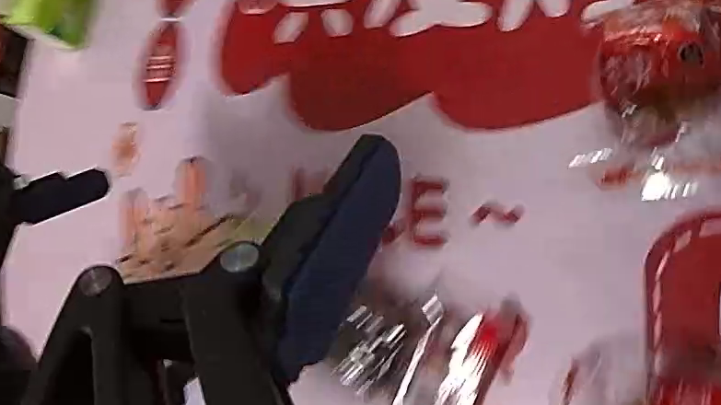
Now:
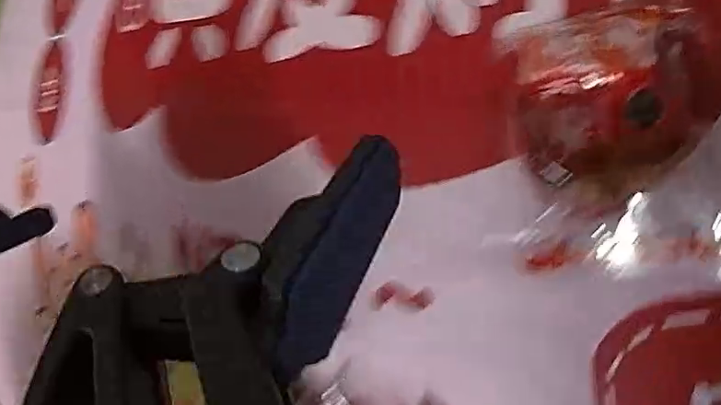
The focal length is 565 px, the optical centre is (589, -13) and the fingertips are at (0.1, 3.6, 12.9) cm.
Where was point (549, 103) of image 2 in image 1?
[623, 61]
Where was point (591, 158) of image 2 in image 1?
[654, 91]
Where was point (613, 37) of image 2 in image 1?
[670, 17]
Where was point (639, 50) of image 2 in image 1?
[688, 27]
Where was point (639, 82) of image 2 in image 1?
[687, 49]
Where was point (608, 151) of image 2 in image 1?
[664, 95]
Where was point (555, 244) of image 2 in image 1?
[623, 164]
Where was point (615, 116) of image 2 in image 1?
[670, 72]
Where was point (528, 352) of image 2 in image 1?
[594, 257]
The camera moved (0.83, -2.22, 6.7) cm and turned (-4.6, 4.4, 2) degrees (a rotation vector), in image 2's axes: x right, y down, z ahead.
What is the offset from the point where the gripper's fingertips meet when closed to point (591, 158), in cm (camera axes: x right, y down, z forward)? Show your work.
In image 1: (654, 91)
Lens distortion: small
Without the rotation = (654, 91) rotated by (4.6, -4.4, -2) degrees = (613, 43)
Disparity in y = 43 − 158 = -115 px
Pixels from centre = 43 − (-13) = 56 px
Depth = (focal length × move down − pixels from centre × move ahead) / disparity = (565 × (-2.22) − 56 × 6.7) / (-115) = (-1254.3 − 375.2) / (-115) = -1629.5 / (-115) = 14.2 cm
Right of the camera = (x − centre x) × depth / focal length = (591 − 589) × 14.2 / 565 = 0.1 cm
Down from the camera = (y − centre y) × depth / focal length = (158 − (-13)) × 14.2 / 565 = 4.3 cm
From the fingertips = (right, down, depth) − fingertips = (0.1, 4.3, 14.2) − (0.1, 3.6, 12.9) = (0.0, 0.7, 1.3) cm
If I closed now, would that point be between the fingertips? maybe
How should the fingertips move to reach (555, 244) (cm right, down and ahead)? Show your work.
In image 1: (623, 164)
Lens distortion: too large to triangulate
Depth ≈ 15.5 cm
Right of the camera ≈ -1.0 cm
Down from the camera ≈ 7.6 cm
From the fingertips = (right, down, depth) − fingertips = (-1.0, 7.6, 15.5) − (0.1, 3.6, 12.9) = (-1.1, 4.0, 2.6) cm
If I closed now, would that point be between the fingertips? no
